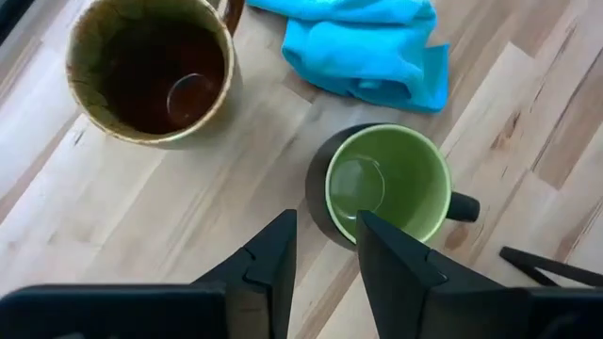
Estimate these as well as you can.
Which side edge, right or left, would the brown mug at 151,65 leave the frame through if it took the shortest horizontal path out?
Left.
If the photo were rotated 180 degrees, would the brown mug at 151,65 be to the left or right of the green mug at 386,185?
Right.
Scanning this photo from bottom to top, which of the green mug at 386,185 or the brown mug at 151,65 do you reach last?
The brown mug.
